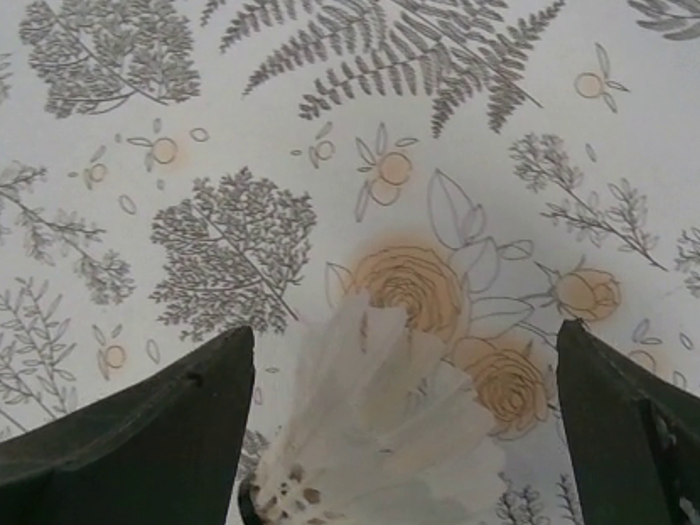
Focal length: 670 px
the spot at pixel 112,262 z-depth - 23.6 cm
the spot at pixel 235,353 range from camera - 13.6 cm
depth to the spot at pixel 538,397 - 19.8 cm
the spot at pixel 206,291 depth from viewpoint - 22.7 cm
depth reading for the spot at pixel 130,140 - 23.8 cm
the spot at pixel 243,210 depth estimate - 22.6 cm
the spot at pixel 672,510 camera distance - 8.0 cm
